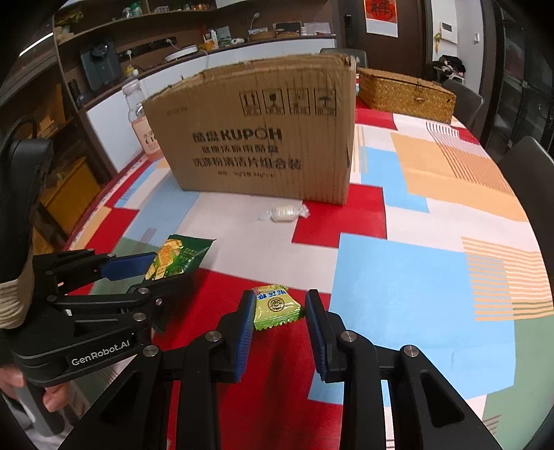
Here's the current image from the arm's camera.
Q: What's the distance between the surface at (439, 233) and the surface at (382, 212)?
A. 4.8 in
B. 2.9 in
A: B.
Q: Tell me the distance from the viewpoint to the surface at (307, 364).
A. 10.0 in
B. 3.1 in
C. 5.5 in
D. 1.7 in
A: C.
Q: how far apart the surface at (307, 364) and the surface at (130, 101)
A. 29.9 in
B. 20.3 in
A: B.
Q: Which object lies further away from the lens, the surface at (162, 132) or the surface at (130, 101)?
A. the surface at (130, 101)
B. the surface at (162, 132)
A: A.
Q: distance from camera to the surface at (439, 233)?
A. 4.0 in
B. 2.1 in
C. 7.5 in
D. 1.1 in
A: C.
Q: Which lies at a shorter distance from the camera: the surface at (273, 288) or the surface at (168, 240)?
A. the surface at (168, 240)
B. the surface at (273, 288)
A: B.
